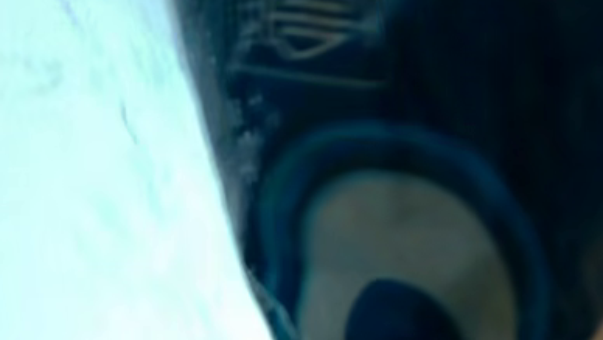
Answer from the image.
How far back from the lens is the spot at (70, 331)?
Approx. 25.3 centimetres.
I want to know how far the spot at (115, 260) is from the camera.
Approx. 25.2 centimetres.
Not the pixel distance, the real one: how far is the spot at (221, 197) from the spot at (45, 93)?
Approx. 9.7 centimetres.
Can you tell if the spot at (221, 197) is closer to the camera than the spot at (0, 312)? Yes or no?
No.
Along the viewing direction, how far away is the spot at (39, 64)?
Approx. 19.9 centimetres.
does the camera sit more than 30 centimetres from the spot at (36, 8)
Yes or no?
No.
From the viewpoint of this shot, is the spot at (45, 93) under 28 centimetres away? Yes or no?
Yes.
I need the actual distance from the spot at (115, 260) to the spot at (0, 312), not the on-screen one.
Approx. 4.9 centimetres.
